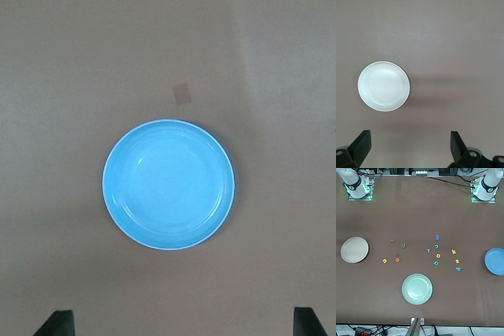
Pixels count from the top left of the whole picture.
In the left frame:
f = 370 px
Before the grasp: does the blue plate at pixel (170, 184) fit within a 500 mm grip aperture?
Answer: yes
